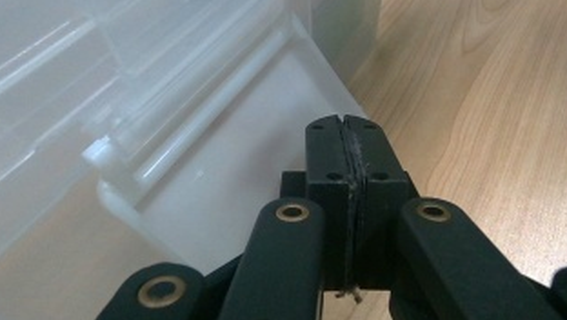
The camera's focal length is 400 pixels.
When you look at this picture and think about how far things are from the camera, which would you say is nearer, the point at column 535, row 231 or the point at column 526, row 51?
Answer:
The point at column 535, row 231.
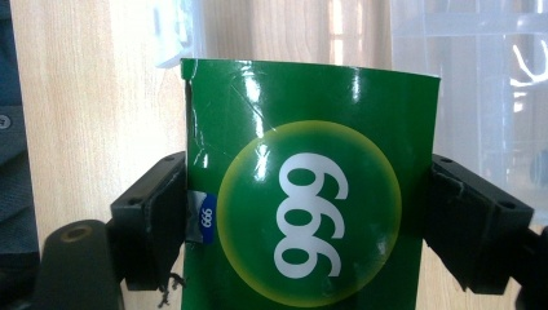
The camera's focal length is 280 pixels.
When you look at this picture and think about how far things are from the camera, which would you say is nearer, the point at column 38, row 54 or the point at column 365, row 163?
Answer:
The point at column 365, row 163.
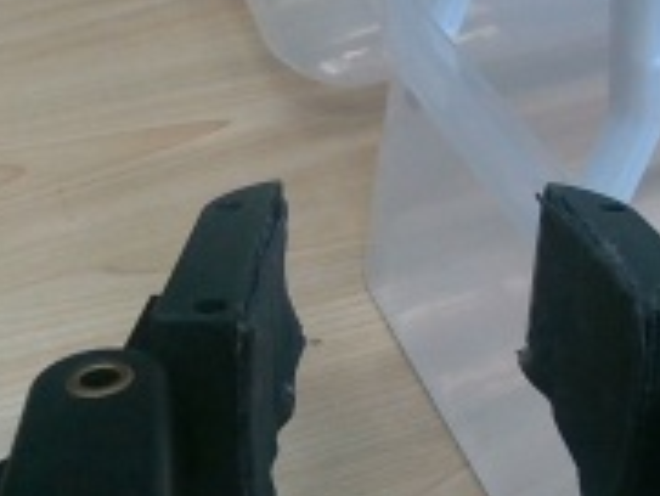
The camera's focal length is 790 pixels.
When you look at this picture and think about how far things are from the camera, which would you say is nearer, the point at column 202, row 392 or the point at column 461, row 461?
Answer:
The point at column 202, row 392.
